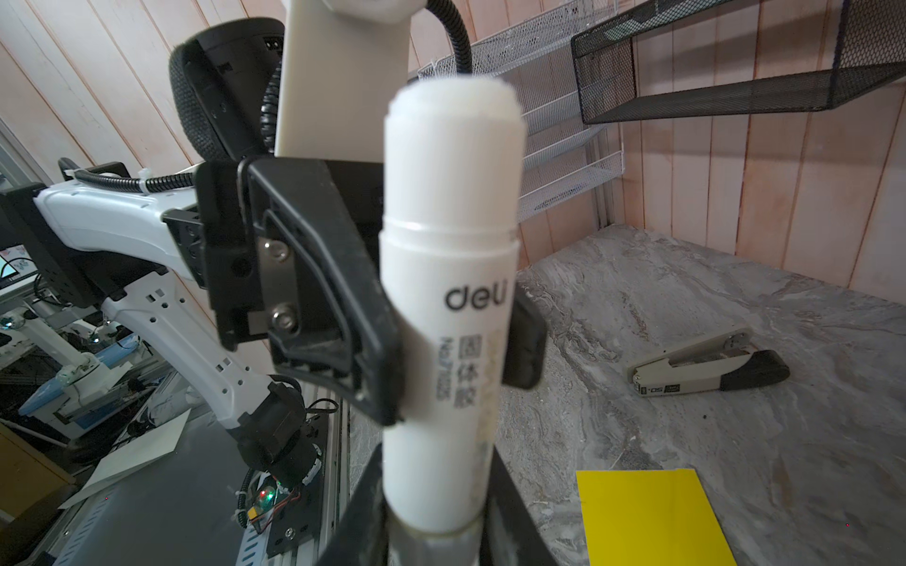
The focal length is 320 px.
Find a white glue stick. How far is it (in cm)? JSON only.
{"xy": [454, 126], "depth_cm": 4.3}
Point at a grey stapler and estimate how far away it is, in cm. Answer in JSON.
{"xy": [712, 362], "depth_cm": 36.7}
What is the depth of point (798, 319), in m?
0.40
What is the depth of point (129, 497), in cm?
57.9
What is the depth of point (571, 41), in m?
0.52
